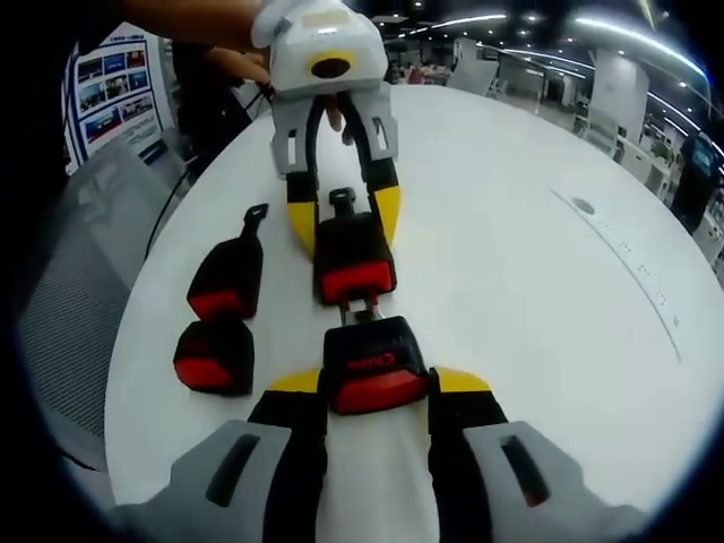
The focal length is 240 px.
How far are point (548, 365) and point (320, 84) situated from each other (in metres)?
0.236

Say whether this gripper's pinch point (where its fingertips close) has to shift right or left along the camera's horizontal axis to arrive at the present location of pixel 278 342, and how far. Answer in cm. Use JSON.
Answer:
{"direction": "left", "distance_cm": 6.2}

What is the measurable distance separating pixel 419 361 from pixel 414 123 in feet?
1.681

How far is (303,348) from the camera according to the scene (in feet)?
0.455

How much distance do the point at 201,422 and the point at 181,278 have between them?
15.0 centimetres

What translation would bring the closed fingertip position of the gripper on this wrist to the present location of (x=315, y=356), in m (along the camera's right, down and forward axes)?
(-0.036, -0.008, 0.010)

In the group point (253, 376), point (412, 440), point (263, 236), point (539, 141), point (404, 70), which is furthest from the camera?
point (404, 70)

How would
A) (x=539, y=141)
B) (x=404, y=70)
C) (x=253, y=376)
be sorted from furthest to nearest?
1. (x=404, y=70)
2. (x=539, y=141)
3. (x=253, y=376)

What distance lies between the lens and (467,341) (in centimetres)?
13.4

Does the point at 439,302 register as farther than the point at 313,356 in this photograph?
Yes

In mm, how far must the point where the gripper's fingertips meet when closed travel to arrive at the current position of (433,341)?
41

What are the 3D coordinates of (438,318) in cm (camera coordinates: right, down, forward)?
(4.5, 3.3, 14.8)

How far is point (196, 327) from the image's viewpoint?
12.2cm

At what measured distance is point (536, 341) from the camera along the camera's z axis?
12.6 cm

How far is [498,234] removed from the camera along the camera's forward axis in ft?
0.656

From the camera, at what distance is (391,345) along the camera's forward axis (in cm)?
11.3

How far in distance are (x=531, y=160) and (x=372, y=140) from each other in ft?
1.130

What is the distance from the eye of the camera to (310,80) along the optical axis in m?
0.117

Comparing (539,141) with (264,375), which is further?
(539,141)

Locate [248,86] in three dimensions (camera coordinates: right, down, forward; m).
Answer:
(-0.591, -0.889, 0.809)

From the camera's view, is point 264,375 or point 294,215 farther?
point 294,215

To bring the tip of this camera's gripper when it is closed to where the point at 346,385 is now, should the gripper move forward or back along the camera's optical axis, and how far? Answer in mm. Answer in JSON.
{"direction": "back", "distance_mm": 26}

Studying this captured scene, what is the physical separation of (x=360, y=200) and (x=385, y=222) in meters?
0.081

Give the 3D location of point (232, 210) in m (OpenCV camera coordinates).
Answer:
(-0.175, -0.073, 0.266)

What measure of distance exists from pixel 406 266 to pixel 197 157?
5.319 feet

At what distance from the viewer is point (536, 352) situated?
0.397 feet

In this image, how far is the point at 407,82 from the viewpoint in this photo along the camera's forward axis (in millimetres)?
3519
